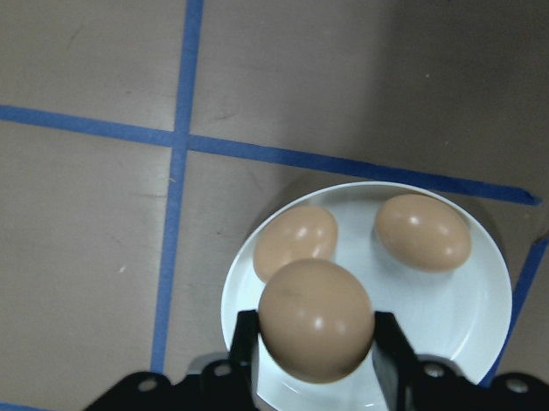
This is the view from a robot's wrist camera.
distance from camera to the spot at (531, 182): 24.7 cm
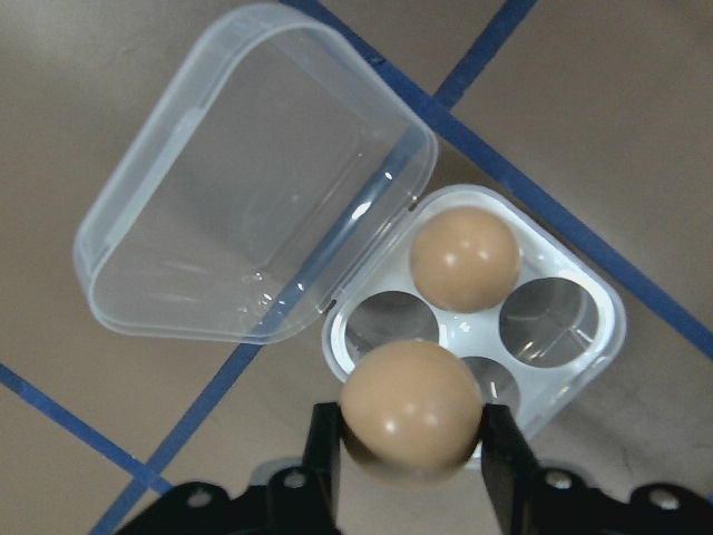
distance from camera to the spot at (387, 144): 23.9 cm
